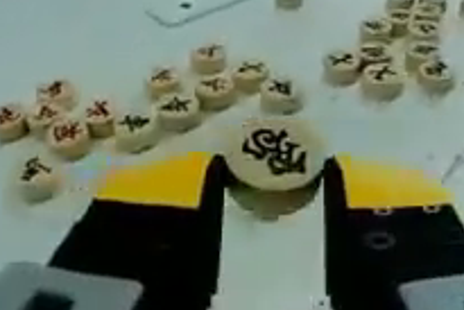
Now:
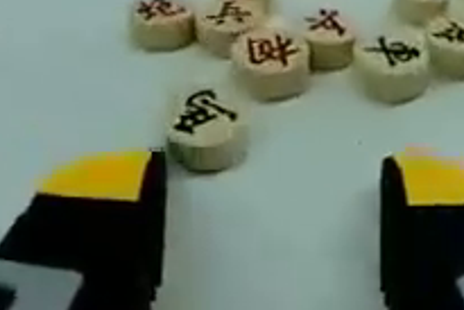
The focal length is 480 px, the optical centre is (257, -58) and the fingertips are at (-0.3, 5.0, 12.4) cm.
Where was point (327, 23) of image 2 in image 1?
[98, 111]
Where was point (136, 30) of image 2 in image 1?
out of view
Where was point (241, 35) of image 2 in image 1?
[50, 125]
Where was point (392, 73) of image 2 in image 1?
[131, 136]
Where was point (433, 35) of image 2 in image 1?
[161, 108]
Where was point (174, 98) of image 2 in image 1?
[19, 168]
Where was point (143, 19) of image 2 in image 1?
out of view
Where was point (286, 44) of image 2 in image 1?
[75, 127]
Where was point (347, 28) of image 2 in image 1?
[110, 111]
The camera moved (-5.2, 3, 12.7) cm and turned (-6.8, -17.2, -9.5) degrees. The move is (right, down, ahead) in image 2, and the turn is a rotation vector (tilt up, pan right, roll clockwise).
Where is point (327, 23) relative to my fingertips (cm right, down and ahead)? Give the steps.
Same point in image 1: (98, 111)
Lens distortion: too large to triangulate
Depth by eye ~ 17.7 cm
Right of the camera = (x - centre x) * depth / focal length = (327 - 257) * 17.7 / 480 = 2.6 cm
Down from the camera = (y - centre y) * depth / focal length = (23 - (-58)) * 17.7 / 480 = 3.0 cm
Offset = (right, down, depth) - fingertips = (2.6, 3.0, 17.7) - (-0.3, 5.0, 12.4) = (2.9, -2.0, 5.3) cm
Would closing now pinch that exact spot? no
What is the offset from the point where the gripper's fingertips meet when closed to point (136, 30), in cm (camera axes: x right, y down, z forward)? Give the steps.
Same point in image 1: out of view, so can't triangulate
Depth by eye ~ 17.9 cm
Right of the camera = (x - centre x) * depth / focal length = (136 - 257) * 17.9 / 480 = -4.5 cm
Down from the camera = (y - centre y) * depth / focal length = (30 - (-58)) * 17.9 / 480 = 3.3 cm
Offset = (right, down, depth) - fingertips = (-4.5, 3.3, 17.9) - (-0.3, 5.0, 12.4) = (-4.2, -1.7, 5.5) cm
Would closing now pinch that exact spot? no
